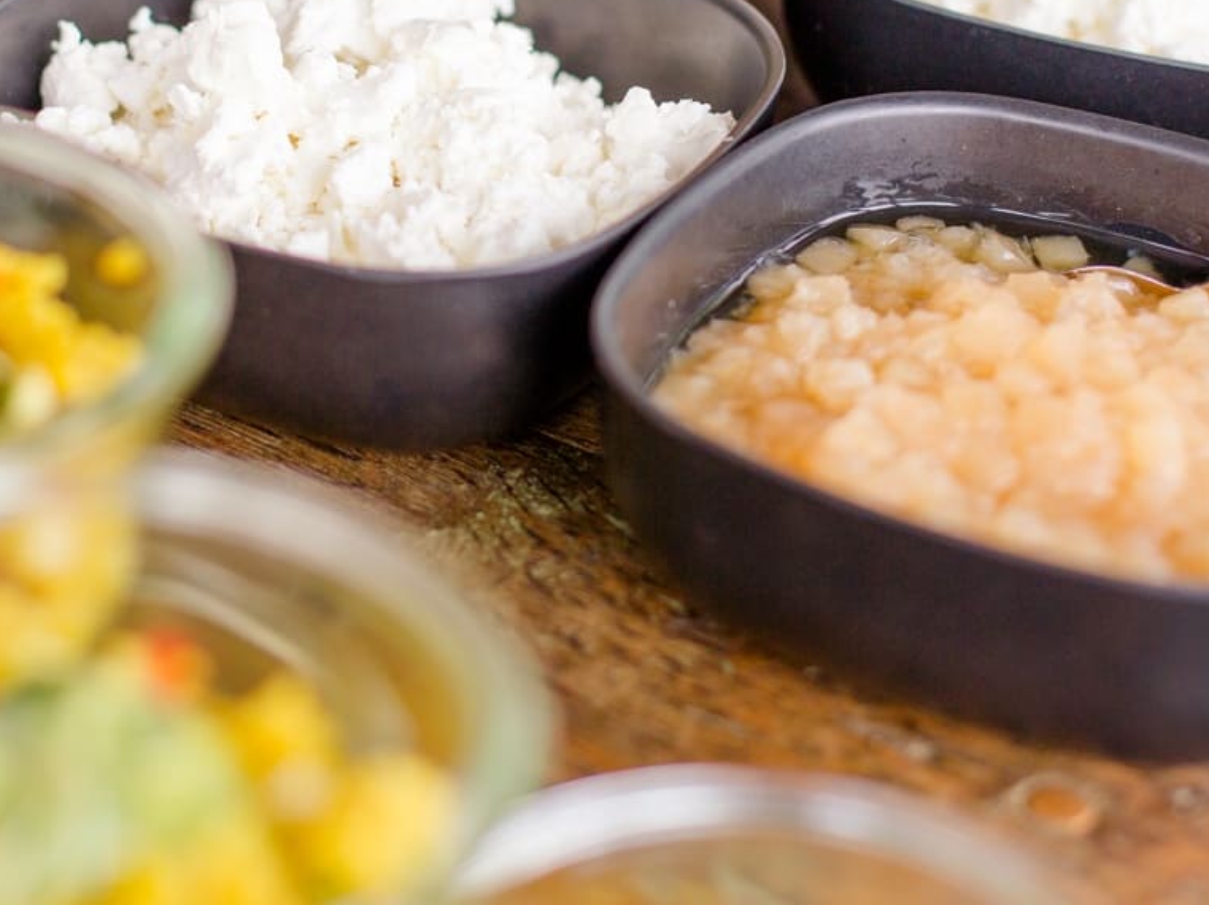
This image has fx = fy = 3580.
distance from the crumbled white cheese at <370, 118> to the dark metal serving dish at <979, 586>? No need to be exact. 0.19 metres
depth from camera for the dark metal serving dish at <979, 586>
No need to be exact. 0.65 metres
